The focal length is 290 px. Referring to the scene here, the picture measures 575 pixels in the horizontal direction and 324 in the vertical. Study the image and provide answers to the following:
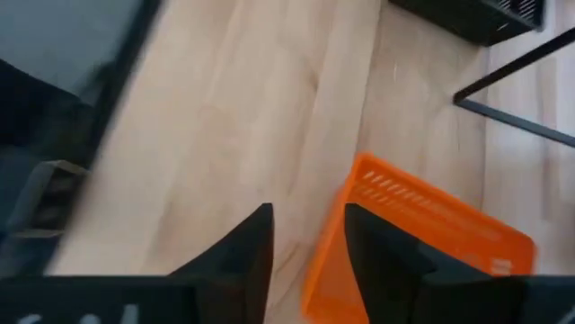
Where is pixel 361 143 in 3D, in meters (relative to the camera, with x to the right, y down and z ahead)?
(0.068, -0.018, 0.258)

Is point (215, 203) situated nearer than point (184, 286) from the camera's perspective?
No

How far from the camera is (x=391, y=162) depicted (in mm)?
261

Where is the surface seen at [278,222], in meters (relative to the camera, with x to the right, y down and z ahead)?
(-0.005, 0.046, 0.226)

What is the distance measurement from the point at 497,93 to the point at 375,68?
0.144 metres

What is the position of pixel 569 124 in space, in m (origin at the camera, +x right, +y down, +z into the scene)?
(0.318, -0.044, 0.323)

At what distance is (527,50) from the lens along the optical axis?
33.4cm

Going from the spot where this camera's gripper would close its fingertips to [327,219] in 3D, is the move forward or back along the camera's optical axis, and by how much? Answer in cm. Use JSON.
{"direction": "forward", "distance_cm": 12.7}

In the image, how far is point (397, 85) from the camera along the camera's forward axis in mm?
281

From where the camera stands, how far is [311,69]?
0.860ft

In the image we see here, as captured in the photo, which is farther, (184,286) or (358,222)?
(358,222)

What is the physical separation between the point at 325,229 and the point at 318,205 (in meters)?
0.020

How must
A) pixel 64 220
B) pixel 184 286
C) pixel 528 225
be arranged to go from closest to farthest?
pixel 184 286
pixel 64 220
pixel 528 225

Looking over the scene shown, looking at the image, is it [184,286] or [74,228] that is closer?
[184,286]

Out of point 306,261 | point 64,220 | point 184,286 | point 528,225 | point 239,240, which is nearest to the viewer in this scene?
point 184,286

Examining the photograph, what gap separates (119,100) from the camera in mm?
217

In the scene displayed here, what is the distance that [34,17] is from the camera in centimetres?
21.5

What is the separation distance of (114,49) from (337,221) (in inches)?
8.66

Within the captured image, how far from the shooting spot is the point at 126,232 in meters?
0.200

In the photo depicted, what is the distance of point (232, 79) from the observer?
0.243 m

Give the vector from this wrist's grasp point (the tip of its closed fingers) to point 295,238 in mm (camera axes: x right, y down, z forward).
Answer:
(-3, 39, 118)

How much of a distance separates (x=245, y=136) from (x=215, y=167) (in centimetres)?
3.5

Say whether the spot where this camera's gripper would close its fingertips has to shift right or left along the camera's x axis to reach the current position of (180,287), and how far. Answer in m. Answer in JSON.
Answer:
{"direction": "left", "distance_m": 0.023}

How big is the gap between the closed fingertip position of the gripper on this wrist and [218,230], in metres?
0.125

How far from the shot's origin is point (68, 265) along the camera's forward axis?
0.189 m

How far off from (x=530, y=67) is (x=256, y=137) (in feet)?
1.077

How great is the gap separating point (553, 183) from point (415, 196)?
0.174 m
